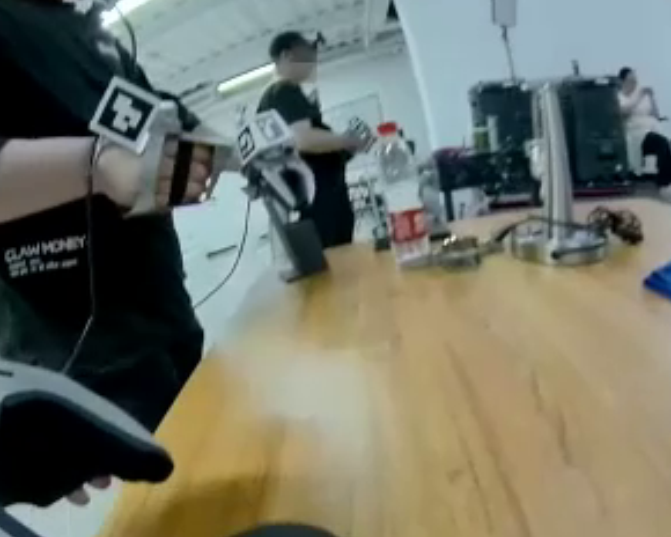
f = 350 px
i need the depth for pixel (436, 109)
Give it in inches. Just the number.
118.8
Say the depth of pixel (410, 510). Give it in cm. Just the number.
17.1
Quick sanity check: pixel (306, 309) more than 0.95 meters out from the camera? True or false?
False.
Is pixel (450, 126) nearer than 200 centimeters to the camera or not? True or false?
False.
